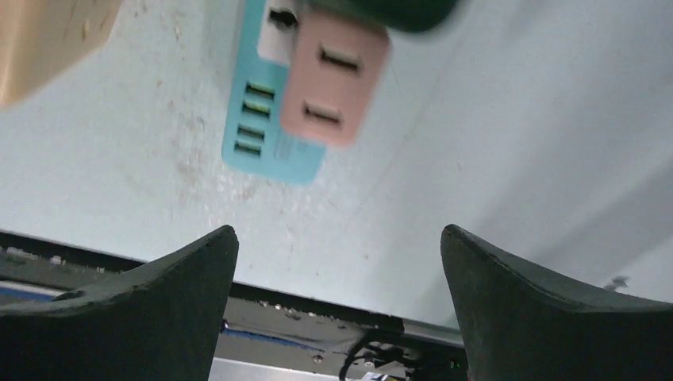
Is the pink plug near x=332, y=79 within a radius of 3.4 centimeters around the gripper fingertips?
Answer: No
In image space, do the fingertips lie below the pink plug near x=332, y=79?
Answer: Yes
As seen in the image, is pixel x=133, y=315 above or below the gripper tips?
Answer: Below
